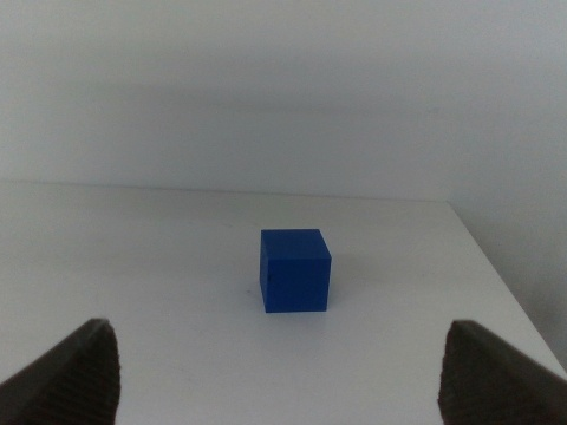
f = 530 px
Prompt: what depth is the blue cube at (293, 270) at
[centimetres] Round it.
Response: 42 cm

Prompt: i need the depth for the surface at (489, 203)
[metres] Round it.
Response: 0.67 m

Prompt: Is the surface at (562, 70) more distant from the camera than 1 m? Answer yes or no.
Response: no

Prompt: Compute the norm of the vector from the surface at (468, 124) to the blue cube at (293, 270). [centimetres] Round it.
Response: 33 cm

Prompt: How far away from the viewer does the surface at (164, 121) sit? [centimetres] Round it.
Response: 63 cm

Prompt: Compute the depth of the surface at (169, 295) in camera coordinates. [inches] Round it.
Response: 18 in

